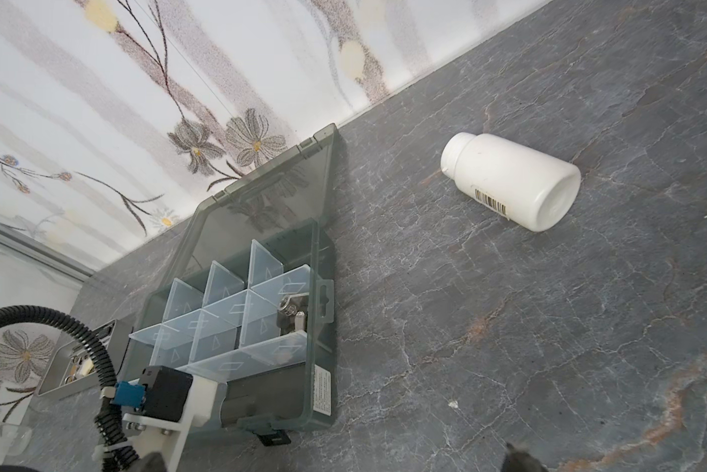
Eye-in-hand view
Operator: For a robot that picked up the sticker, which way would it carry it to reach the white bottle, left or right in the frame?
Robot: right
Operator: Which direction in the image, down or up, should the white bottle be moved toward the sticker?
Robot: down
